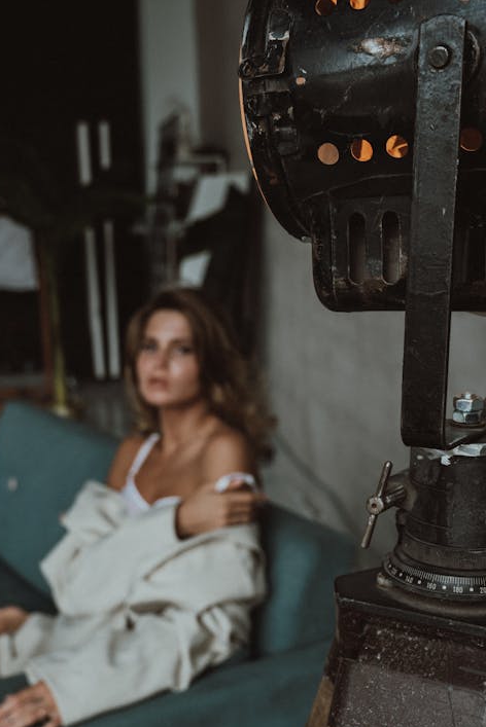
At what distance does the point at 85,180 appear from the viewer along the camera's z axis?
254 inches

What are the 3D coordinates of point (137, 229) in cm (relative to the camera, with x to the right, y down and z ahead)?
(-76, -97, 660)

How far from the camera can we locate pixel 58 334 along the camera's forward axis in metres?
4.87

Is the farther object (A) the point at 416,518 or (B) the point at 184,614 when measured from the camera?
(B) the point at 184,614

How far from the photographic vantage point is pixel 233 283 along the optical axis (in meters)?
4.53

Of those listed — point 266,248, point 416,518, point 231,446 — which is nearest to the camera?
point 416,518

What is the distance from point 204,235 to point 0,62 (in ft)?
8.55

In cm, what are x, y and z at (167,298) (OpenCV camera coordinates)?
(-17, -14, 199)

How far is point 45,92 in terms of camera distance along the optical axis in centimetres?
637

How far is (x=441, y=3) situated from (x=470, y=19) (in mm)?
25

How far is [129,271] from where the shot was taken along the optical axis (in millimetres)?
6646

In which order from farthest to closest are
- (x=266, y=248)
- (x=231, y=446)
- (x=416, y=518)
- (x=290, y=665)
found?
(x=266, y=248) → (x=231, y=446) → (x=290, y=665) → (x=416, y=518)

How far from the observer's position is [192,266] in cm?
501

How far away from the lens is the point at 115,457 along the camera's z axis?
2.19m

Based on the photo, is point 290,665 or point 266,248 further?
point 266,248

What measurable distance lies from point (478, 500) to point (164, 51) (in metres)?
6.28

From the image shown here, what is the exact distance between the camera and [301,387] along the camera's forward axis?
4089 millimetres

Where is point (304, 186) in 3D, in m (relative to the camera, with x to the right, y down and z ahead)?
(0.05, -0.14, 0.71)

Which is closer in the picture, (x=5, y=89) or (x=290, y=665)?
(x=290, y=665)

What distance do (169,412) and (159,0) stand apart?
5.23 meters

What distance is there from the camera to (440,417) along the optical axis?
0.64 meters

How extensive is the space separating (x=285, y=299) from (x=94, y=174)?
273cm

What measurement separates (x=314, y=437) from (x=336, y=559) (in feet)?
7.54
